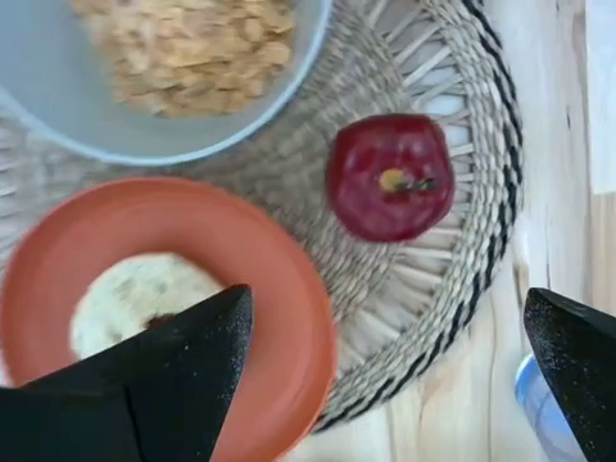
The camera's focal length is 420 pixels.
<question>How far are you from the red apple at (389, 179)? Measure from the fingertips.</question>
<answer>The red apple at (389, 179) is 83 millimetres away.</answer>
